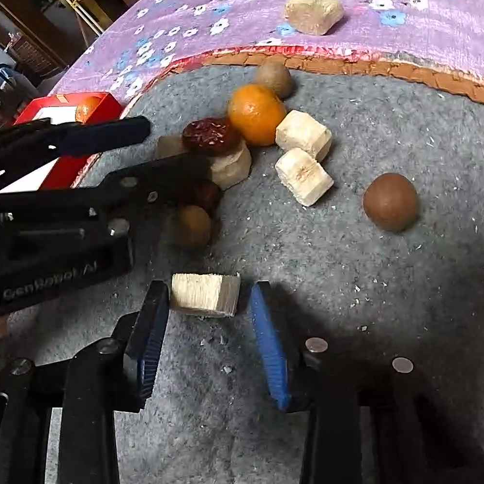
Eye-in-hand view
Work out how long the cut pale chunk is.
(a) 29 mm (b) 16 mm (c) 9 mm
a
